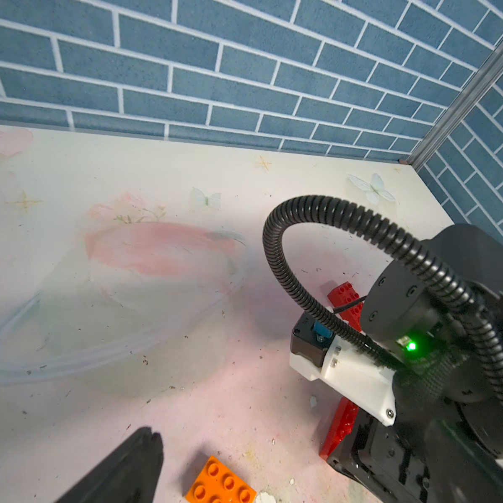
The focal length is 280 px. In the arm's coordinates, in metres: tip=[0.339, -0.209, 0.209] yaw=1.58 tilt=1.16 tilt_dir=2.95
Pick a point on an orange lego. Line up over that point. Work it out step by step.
Orange lego: at (219, 486)
Spot straight below the gripper: (202, 468)
Gap right in the picture ~ 0.015 m
Gap up in the picture ~ -0.011 m
Picture right, in the arm's axes = (cos(yaw), sin(yaw)) = (cos(1.58), sin(1.58)) = (-0.009, 1.000)
Picture up, in the arm's axes = (-sin(yaw), cos(yaw)) = (-1.000, -0.009)
Move = gap right * picture right + gap up * picture up = 0.015 * (-0.009, 1.000) + (-0.011) * (-1.000, -0.009) = (0.011, 0.015) m
New position = tip + move = (0.339, -0.209) + (0.011, 0.015) = (0.350, -0.194) m
Length of the move = sqrt(0.011**2 + 0.015**2) = 0.019 m
Lined up already (within 0.02 m)? 0.019 < 0.02, so yes
